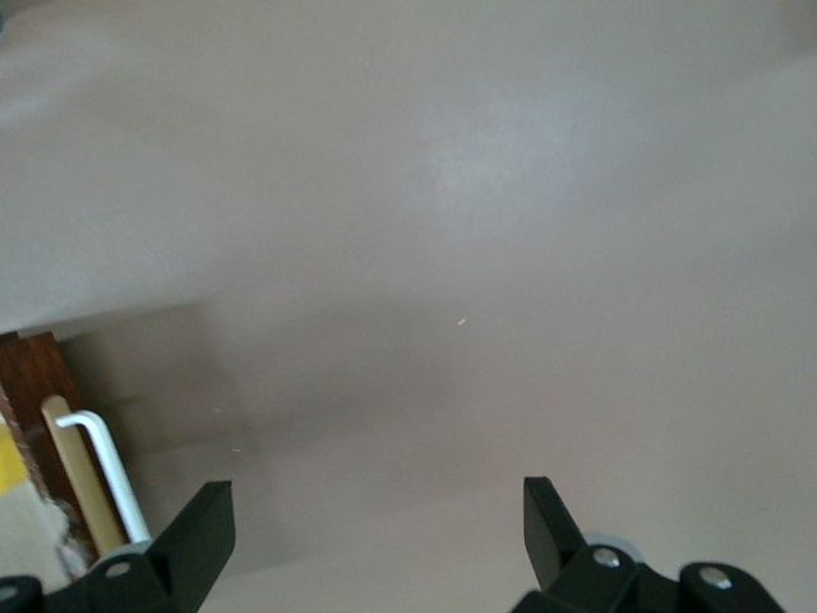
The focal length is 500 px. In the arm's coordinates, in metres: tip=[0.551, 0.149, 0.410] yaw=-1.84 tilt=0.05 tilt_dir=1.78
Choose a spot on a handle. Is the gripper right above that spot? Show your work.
Handle: pixel (110, 466)
Spot straight below the gripper: (415, 310)
Error right in the picture ≈ -0.278 m
Error up in the picture ≈ -0.124 m
Picture right, in the arm's axes = (cos(yaw), sin(yaw)) = (cos(-1.84), sin(-1.84)) = (-0.266, -0.964)
Picture up, in the arm's axes = (-sin(yaw), cos(yaw)) = (0.964, -0.266)
Move = error right × picture right + error up × picture up = -0.278 × (-0.266, -0.964) + (-0.124) × (0.964, -0.266) = (-0.046, 0.301) m
New position = tip + move = (0.551, 0.149) + (-0.046, 0.301) = (0.505, 0.450) m
Distance to move = √((-0.046)² + 0.301²) = 0.304 m
Lined up (within 0.02 m)? 0.304 ≥ 0.02, so no
